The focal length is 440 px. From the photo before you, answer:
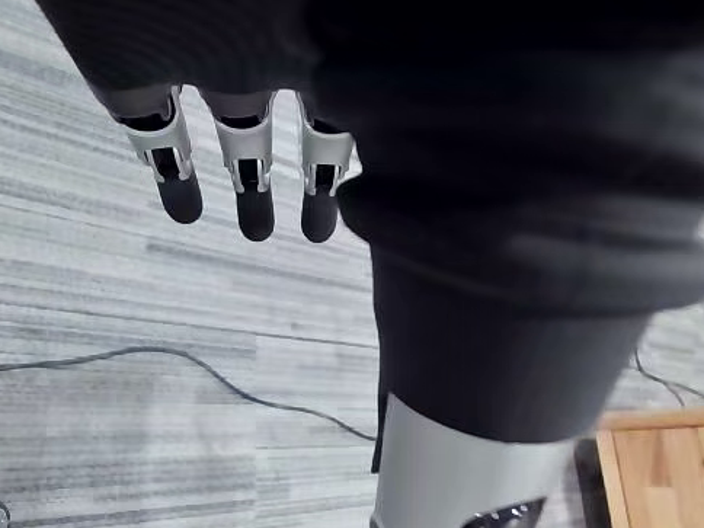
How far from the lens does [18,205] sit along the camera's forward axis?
0.564 m

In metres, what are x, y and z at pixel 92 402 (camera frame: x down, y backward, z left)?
(0.177, -0.540, 0.331)

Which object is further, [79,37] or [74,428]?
[74,428]

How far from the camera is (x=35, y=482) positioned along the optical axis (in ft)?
1.605

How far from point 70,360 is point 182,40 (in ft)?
1.952

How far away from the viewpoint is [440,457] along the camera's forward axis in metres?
0.072

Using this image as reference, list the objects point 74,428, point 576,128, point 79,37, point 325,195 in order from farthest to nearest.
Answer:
point 74,428
point 325,195
point 79,37
point 576,128

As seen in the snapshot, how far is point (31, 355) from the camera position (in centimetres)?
52.3

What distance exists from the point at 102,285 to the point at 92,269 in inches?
1.00

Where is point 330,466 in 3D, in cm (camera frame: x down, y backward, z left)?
(32.1, -67.5, 3.4)

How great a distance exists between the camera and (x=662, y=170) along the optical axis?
0.052 m

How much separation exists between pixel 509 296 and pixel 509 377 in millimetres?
15

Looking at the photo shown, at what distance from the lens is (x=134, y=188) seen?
0.646 meters

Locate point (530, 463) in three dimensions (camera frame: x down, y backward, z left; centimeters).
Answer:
(3.3, -7.1, -2.9)

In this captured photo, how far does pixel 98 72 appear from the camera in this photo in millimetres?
83

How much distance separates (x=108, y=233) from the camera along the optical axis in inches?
23.97

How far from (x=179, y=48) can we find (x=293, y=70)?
0.021 m

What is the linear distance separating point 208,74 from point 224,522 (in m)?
0.647

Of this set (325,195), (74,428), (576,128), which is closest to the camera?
(576,128)

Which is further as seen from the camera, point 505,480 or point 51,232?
point 51,232

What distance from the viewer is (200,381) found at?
61.1 cm

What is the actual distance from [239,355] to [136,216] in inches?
9.99

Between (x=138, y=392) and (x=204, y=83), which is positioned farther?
(x=138, y=392)
